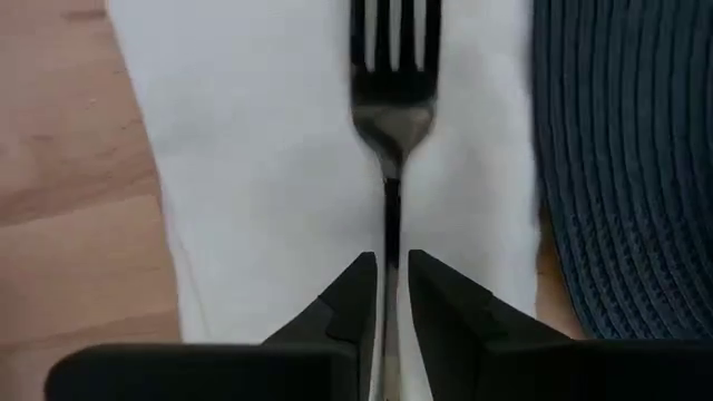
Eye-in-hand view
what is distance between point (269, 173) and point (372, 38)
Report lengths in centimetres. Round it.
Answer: Roughly 5 centimetres in a straight line.
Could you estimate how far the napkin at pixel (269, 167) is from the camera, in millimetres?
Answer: Maybe 121 millimetres.
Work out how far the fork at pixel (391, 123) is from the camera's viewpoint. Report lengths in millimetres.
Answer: It's roughly 117 millimetres from the lens.
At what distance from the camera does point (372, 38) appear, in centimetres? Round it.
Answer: Around 11 centimetres.
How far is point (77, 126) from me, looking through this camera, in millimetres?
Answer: Somewhere near 119 millimetres.
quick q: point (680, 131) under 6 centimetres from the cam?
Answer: no
